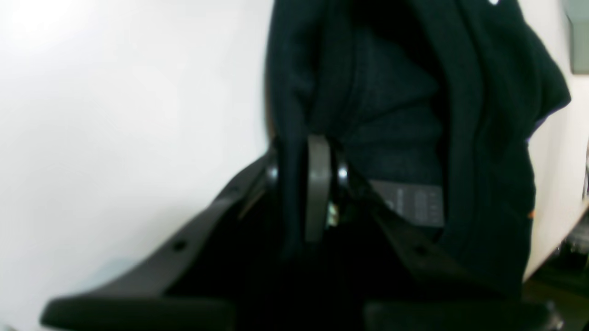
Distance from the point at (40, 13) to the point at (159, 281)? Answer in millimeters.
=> approx. 105 mm
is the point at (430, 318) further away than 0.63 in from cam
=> yep
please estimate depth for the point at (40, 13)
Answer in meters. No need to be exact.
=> approx. 0.09 m
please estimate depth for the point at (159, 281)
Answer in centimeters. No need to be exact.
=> approx. 5 cm
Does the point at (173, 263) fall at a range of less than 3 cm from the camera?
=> nope
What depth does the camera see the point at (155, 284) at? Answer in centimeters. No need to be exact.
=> approx. 5 cm
